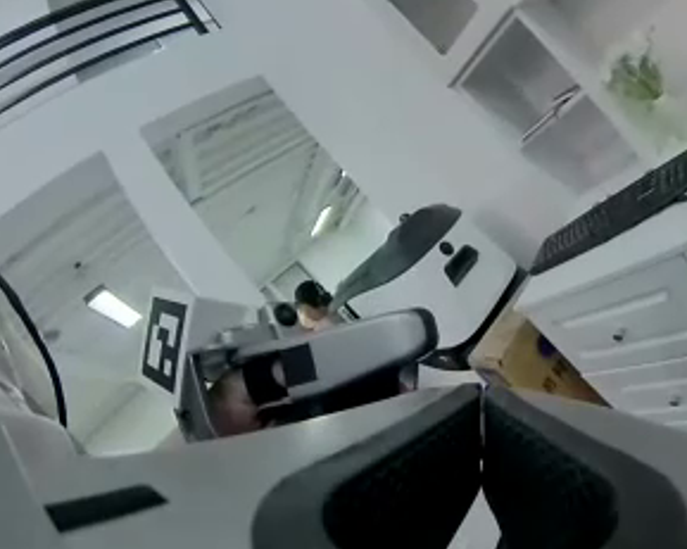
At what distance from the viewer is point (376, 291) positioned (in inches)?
44.86

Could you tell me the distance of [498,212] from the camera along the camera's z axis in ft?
4.265

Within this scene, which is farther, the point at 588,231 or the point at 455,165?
the point at 455,165

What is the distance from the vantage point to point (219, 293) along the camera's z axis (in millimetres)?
1699

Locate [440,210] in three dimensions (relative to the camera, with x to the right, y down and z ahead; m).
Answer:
(0.331, -0.223, 1.218)

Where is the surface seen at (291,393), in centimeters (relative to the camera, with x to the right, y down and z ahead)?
(-2.8, 6.0, 19.2)

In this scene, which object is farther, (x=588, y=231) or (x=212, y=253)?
(x=212, y=253)

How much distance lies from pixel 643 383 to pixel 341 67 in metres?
1.607

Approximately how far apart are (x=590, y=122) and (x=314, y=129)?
147.0 centimetres

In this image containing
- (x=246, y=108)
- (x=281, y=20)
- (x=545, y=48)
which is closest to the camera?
(x=545, y=48)

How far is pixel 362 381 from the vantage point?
0.179 metres

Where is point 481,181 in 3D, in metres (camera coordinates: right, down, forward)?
(0.508, -0.352, 1.267)

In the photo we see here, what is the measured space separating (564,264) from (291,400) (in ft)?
2.138

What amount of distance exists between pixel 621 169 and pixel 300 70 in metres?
1.572

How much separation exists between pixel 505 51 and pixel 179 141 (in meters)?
2.054

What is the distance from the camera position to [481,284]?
1.120 meters

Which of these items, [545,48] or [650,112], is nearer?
[650,112]

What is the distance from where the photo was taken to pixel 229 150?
9.175ft

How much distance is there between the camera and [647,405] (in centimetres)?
58.4

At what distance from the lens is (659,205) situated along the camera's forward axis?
0.427 metres

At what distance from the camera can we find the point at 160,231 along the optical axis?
66.90 inches

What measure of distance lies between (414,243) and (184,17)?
2441 mm

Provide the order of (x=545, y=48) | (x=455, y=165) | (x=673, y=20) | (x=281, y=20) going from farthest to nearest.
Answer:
1. (x=281, y=20)
2. (x=455, y=165)
3. (x=545, y=48)
4. (x=673, y=20)
